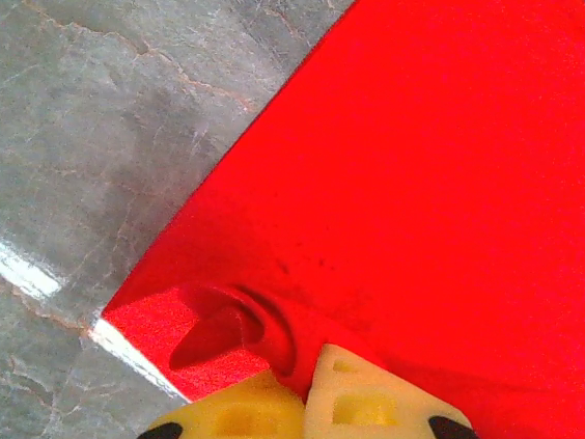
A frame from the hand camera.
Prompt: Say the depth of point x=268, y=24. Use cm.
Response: Around 18.4 centimeters.

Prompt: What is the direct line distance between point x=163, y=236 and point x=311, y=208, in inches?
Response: Around 2.9 inches.

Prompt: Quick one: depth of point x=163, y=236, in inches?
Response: Around 7.5 inches.

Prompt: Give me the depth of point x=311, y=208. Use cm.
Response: Around 20.6 centimeters.

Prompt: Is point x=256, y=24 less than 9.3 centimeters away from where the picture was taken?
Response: No.

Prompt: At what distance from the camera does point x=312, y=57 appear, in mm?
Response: Around 191 millimeters.

